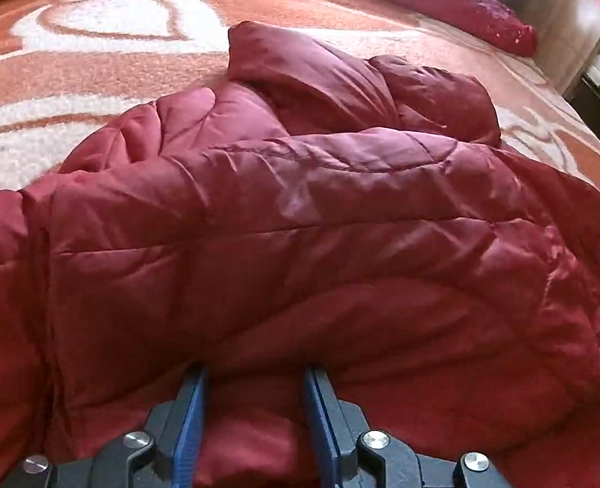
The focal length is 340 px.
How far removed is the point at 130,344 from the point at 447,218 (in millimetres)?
124

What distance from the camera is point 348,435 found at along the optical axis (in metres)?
0.076

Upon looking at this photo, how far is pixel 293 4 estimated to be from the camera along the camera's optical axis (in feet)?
1.493

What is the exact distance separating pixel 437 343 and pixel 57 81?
0.354m

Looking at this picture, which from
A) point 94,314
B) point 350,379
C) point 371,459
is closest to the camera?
point 371,459

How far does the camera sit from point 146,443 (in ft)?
0.212

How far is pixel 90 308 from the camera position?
0.295 feet

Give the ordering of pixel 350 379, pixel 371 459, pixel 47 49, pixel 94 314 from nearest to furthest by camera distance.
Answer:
1. pixel 371 459
2. pixel 94 314
3. pixel 350 379
4. pixel 47 49

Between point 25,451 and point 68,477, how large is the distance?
0.061 metres

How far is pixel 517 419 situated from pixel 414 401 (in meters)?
0.054

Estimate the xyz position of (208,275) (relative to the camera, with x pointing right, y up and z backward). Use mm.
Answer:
(-28, -9, -101)

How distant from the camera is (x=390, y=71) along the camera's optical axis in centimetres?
27.0

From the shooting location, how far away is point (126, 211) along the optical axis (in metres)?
0.096

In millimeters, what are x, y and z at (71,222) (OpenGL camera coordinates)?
(-72, 9, -91)

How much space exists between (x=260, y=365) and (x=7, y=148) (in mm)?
249

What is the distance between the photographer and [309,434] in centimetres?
9.8

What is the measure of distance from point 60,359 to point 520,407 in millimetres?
179

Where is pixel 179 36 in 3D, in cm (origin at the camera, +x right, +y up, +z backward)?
(-12.3, 23.5, -31.5)

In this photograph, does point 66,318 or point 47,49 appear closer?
point 66,318

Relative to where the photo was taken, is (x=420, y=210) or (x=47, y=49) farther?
(x=47, y=49)

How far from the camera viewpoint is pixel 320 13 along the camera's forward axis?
45.3 centimetres

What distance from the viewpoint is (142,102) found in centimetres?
23.5

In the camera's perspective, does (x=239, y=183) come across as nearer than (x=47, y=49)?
Yes
